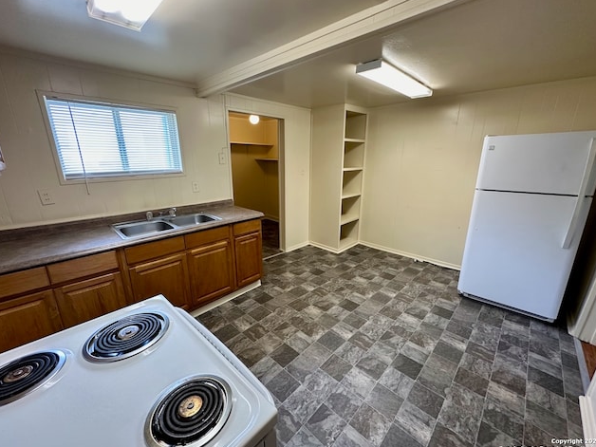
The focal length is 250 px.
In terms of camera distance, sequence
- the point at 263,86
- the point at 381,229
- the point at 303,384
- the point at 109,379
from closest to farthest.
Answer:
the point at 109,379
the point at 303,384
the point at 263,86
the point at 381,229

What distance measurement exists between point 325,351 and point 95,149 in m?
2.55

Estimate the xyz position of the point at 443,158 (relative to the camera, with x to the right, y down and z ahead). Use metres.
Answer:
(1.87, -0.84, 3.20)

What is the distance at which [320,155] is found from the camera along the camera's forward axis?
12.7 feet

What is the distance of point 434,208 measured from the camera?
339 cm

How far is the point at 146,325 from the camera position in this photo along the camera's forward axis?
0.92 metres

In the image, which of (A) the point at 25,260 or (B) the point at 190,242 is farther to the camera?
(B) the point at 190,242

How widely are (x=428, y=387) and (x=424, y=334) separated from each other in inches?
21.7

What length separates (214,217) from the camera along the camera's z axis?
100 inches

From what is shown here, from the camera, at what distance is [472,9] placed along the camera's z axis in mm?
1229

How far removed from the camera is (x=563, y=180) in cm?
197

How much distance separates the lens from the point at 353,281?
305 centimetres

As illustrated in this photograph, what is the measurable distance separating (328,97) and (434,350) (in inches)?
113

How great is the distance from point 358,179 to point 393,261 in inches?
56.1

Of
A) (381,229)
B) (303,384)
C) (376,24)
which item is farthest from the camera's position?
(381,229)

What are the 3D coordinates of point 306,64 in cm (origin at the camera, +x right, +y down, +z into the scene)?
(6, -124, 196)

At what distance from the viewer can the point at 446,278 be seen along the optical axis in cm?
311

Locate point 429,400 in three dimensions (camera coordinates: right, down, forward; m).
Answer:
(0.83, 1.12, 1.56)

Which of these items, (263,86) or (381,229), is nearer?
(263,86)

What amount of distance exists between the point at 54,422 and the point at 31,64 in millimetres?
2374

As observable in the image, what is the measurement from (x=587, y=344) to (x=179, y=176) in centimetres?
392

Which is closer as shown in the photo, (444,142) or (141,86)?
(141,86)

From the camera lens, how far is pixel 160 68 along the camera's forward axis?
83.3 inches
